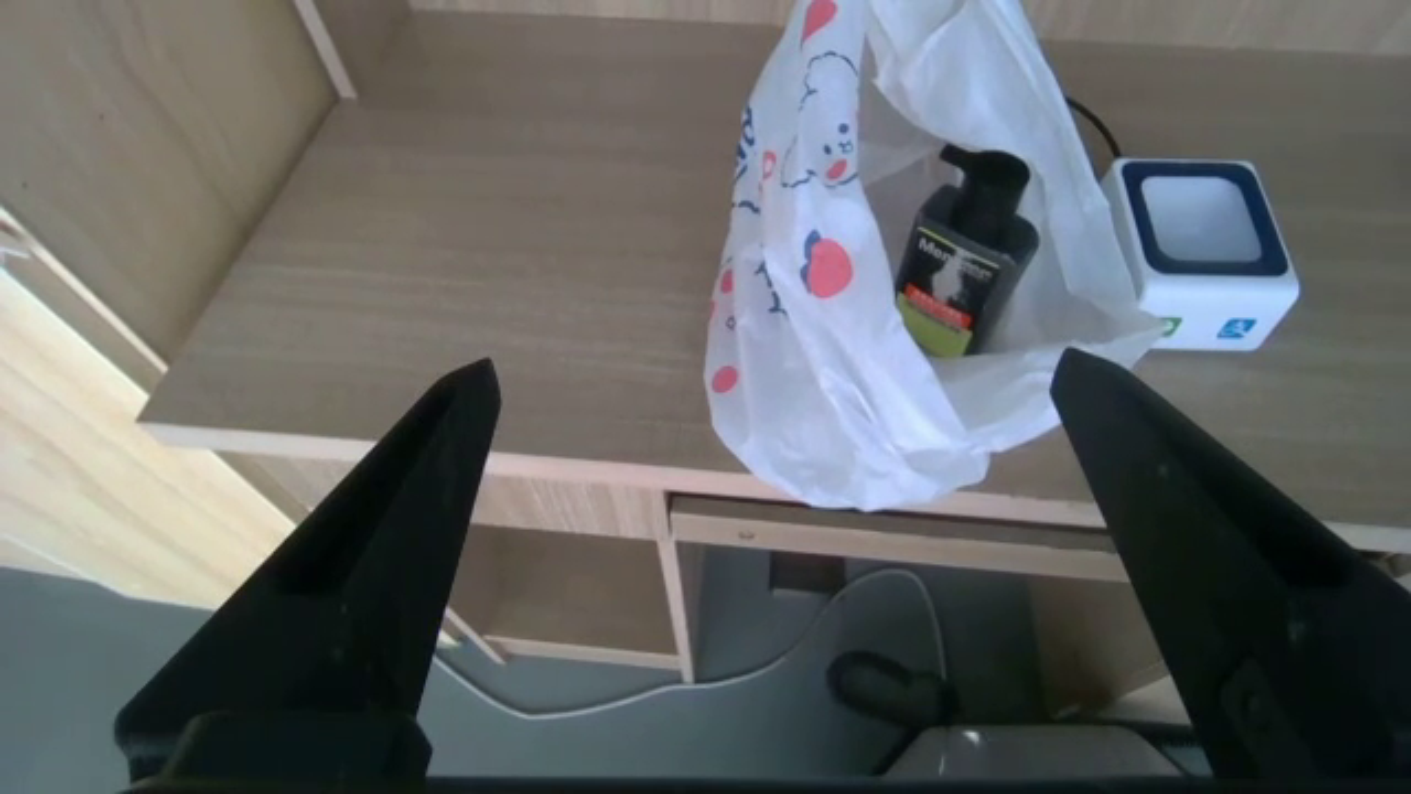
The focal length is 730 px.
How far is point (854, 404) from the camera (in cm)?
33.8
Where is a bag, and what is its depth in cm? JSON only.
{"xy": [865, 426], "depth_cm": 33.7}
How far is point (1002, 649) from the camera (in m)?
1.048
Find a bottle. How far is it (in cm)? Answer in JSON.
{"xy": [973, 243], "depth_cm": 38.2}
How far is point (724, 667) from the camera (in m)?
1.038
